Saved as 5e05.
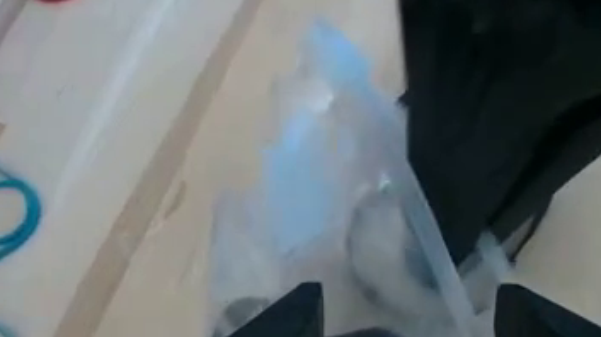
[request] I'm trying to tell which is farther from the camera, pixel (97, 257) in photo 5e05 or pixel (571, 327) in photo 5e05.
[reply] pixel (97, 257) in photo 5e05
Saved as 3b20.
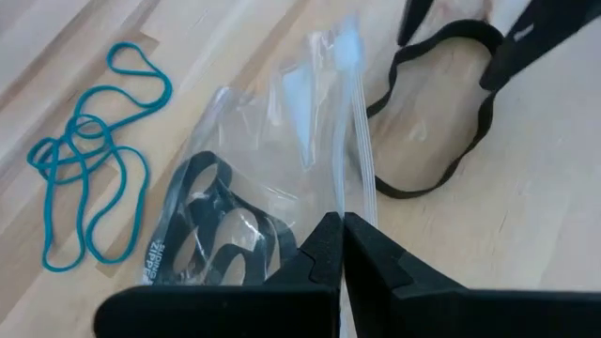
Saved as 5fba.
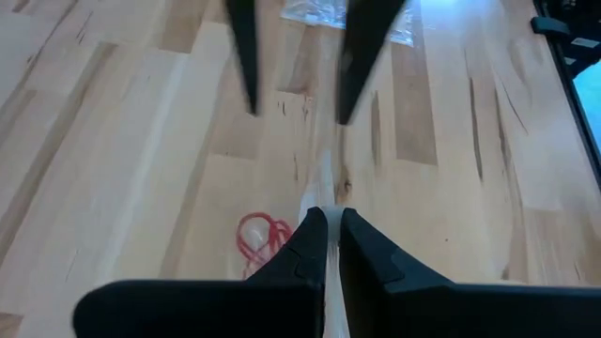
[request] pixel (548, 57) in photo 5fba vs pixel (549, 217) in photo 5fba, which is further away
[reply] pixel (548, 57) in photo 5fba
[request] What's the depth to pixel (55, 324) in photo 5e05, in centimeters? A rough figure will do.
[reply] 23 centimetres
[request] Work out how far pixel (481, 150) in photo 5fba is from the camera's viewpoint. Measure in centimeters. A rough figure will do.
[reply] 32 centimetres
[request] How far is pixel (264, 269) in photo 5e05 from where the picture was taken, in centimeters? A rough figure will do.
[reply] 23 centimetres
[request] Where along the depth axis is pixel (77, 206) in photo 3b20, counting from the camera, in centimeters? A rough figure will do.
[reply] 21 centimetres
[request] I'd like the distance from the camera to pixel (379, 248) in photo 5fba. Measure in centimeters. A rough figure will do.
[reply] 7 centimetres
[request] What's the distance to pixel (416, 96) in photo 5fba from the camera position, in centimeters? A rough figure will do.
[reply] 34 centimetres
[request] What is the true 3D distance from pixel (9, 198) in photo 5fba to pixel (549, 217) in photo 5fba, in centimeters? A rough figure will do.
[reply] 47 centimetres
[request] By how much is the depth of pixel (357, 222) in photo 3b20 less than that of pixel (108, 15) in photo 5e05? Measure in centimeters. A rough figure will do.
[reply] 21 centimetres
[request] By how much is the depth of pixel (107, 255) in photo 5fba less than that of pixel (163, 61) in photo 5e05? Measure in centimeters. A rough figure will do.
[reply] 6 centimetres
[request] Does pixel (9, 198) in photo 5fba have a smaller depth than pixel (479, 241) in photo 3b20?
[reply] no
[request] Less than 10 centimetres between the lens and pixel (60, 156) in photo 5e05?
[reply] no
